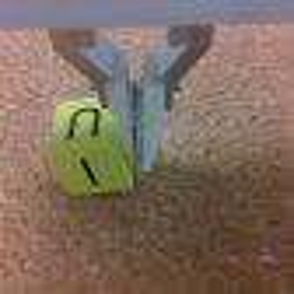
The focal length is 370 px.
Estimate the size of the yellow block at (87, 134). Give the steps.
Physical size ≈ 4.4 cm
Endpoints: (84, 99), (93, 190)
Apparent size = √((93 - 84)² + (190 - 99)²) = 91 px
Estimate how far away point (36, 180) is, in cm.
19.8
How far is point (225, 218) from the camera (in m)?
0.176
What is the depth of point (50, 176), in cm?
19.9
